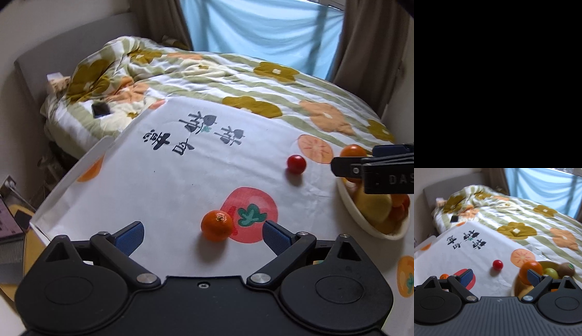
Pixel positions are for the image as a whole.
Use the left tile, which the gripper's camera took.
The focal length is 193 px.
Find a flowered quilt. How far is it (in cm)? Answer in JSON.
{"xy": [233, 77], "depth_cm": 94.1}
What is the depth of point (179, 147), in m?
0.324
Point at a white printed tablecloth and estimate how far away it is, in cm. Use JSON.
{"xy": [160, 180], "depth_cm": 28.0}
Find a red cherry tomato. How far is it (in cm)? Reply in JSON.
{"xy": [296, 164], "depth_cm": 27.9}
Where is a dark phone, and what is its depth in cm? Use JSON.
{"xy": [101, 109], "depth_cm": 76.1}
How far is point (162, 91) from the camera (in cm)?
86.0
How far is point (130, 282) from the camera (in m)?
0.060
